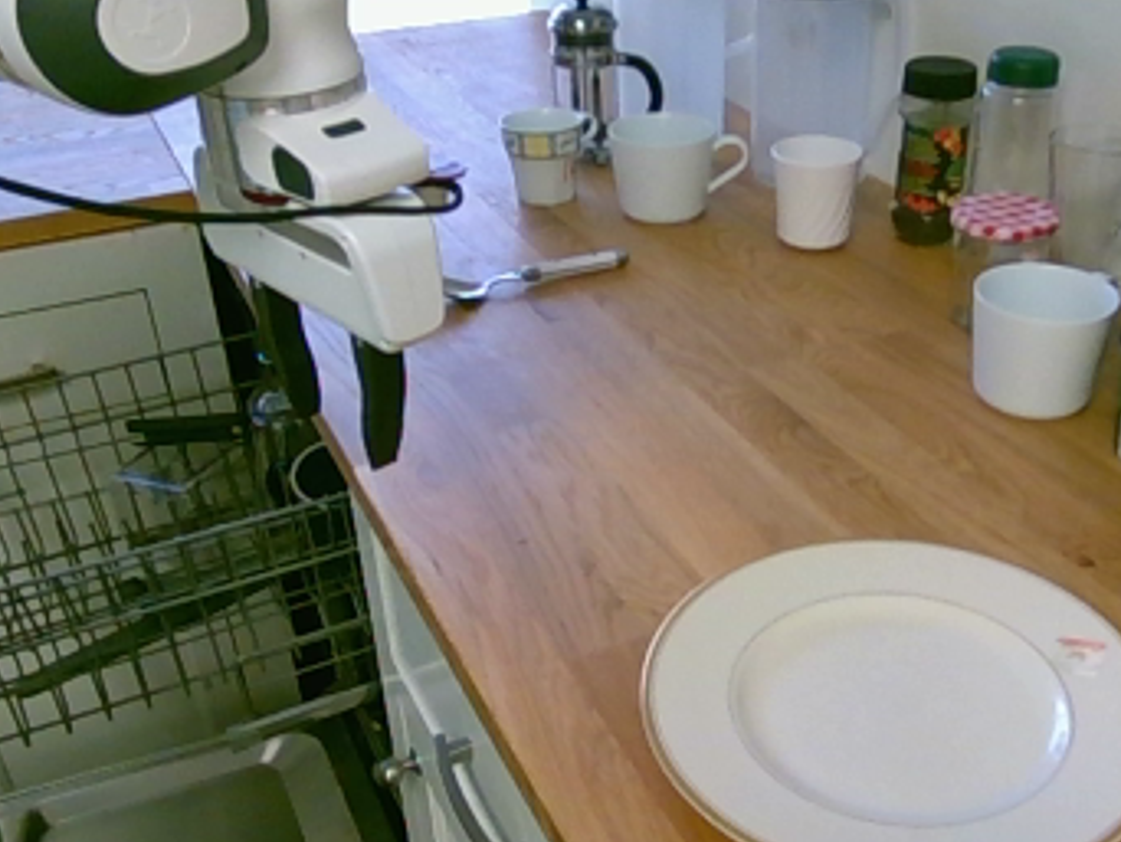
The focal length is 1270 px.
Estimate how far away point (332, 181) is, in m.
0.62
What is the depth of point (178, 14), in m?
0.56
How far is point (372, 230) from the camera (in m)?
0.64
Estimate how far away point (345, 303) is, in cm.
67.6
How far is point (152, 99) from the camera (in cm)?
56.8
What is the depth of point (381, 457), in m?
0.75
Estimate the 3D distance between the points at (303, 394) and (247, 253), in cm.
9.9
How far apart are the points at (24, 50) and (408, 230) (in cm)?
18.3
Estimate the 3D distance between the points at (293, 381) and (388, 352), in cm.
11.4
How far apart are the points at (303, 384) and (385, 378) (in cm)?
10.6
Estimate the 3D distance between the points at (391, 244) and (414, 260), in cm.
1.6
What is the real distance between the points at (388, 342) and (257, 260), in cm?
12.9
